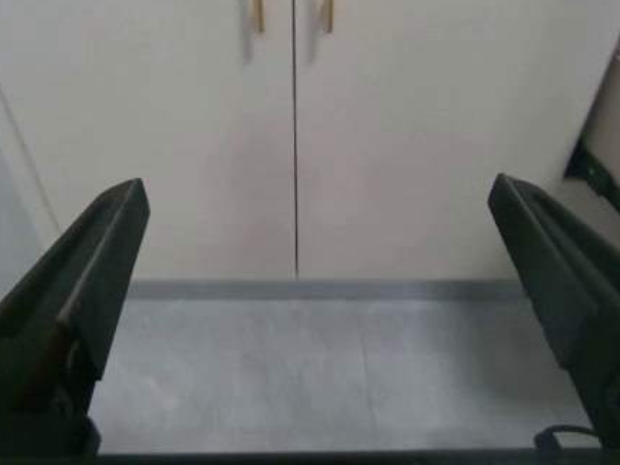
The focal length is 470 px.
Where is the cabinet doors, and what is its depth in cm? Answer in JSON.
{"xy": [289, 92], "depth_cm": 62.5}
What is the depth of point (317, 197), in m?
0.74
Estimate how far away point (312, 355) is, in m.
0.86
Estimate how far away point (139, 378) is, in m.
0.84
